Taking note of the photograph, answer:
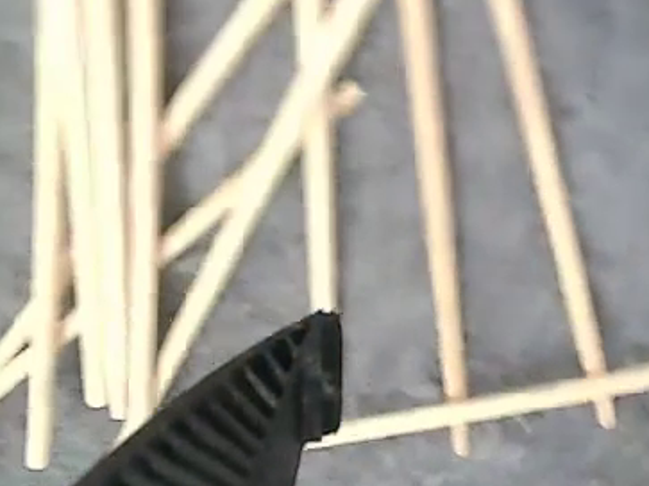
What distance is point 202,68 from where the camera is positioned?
0.173m

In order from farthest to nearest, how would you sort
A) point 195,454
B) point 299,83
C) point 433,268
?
point 433,268 > point 299,83 > point 195,454

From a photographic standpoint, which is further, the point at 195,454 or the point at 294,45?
the point at 294,45

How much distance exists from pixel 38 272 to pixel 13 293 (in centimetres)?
1.9

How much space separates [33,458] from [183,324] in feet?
0.193

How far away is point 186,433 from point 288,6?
9.8 cm

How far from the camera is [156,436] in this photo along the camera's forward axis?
0.103 meters

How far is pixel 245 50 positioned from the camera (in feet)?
0.569

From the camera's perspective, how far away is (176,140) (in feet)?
0.601

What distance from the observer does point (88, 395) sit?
0.686 ft

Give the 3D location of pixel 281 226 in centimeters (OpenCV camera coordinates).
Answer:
(-1.0, -0.4, 19.4)

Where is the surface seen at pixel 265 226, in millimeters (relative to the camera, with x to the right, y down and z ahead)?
(-14, -4, 194)

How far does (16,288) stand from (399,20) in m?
0.116

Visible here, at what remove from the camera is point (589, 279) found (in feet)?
0.633

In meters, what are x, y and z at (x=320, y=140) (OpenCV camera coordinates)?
(-0.001, -0.023, 0.178)

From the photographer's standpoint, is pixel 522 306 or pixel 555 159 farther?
pixel 522 306

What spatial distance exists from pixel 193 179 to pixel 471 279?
0.070m

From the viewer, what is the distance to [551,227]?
0.184 m

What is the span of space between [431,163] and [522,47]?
0.106 feet

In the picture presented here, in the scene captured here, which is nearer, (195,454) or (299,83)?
(195,454)

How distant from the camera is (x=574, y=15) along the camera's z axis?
6.41 inches

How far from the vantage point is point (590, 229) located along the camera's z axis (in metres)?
0.186

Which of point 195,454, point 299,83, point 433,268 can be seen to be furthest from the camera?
point 433,268
